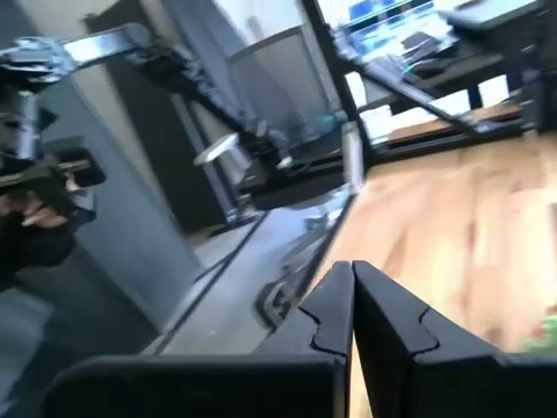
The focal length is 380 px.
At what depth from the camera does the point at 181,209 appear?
304.6cm

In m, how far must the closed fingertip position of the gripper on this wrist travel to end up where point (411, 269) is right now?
0.41

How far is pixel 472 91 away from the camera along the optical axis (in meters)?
0.89

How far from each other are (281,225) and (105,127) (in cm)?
125.6

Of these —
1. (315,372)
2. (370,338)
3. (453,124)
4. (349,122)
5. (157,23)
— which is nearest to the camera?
(315,372)

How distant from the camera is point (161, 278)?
230.8 cm

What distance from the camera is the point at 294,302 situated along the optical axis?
52.2cm

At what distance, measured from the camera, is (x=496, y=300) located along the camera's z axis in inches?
14.89

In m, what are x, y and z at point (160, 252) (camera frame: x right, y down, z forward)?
(-0.699, 0.262, 2.359)

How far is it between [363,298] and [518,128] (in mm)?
697

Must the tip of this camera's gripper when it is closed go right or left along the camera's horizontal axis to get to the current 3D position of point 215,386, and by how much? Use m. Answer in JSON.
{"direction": "left", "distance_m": 0.029}

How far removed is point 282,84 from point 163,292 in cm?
137.0

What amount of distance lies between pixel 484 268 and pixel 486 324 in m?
0.08

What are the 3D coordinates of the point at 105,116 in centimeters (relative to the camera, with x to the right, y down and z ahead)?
(-112.8, -60.6, 260.4)

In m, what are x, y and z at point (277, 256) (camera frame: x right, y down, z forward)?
(0.004, 0.294, 2.374)

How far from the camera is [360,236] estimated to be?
59.9 centimetres

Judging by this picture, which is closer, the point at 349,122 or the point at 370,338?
the point at 370,338

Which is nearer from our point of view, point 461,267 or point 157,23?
point 461,267

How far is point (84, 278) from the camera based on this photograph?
192.4 centimetres

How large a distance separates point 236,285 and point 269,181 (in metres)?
1.44

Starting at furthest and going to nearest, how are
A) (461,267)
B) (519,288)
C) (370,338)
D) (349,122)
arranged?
(349,122) → (461,267) → (519,288) → (370,338)

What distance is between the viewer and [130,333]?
2035mm

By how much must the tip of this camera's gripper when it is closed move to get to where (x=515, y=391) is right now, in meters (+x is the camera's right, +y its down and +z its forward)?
(-0.001, -0.002, -0.075)

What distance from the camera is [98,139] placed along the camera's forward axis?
2264 mm

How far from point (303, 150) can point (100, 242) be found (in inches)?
45.72

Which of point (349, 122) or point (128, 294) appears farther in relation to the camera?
point (128, 294)

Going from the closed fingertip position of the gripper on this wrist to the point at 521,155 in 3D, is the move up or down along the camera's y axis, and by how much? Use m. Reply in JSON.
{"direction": "up", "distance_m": 0.108}
